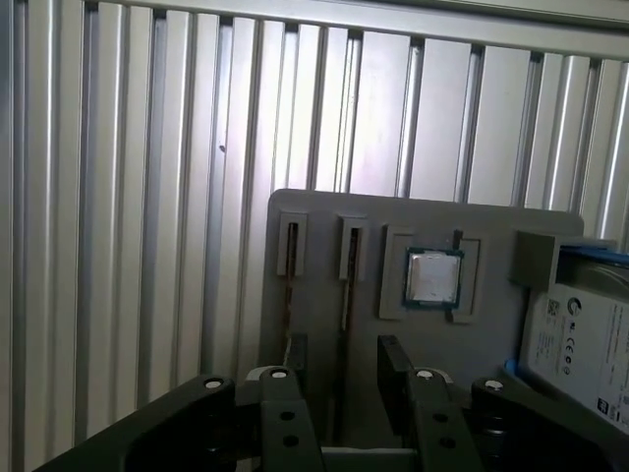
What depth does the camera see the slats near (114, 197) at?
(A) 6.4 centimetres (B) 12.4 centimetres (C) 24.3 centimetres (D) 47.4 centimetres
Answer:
(C)
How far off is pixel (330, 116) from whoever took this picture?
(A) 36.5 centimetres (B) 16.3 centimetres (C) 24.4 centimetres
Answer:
(C)
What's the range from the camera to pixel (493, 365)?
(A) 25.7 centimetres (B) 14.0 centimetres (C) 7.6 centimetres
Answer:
(A)
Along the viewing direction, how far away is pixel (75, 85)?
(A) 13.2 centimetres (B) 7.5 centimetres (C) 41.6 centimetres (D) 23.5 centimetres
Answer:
(D)
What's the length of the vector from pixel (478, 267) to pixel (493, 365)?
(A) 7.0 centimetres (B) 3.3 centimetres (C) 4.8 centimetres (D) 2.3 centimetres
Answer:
(A)
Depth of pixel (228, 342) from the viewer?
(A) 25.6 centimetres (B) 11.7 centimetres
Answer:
(A)
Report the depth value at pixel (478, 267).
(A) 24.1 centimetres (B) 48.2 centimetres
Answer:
(A)
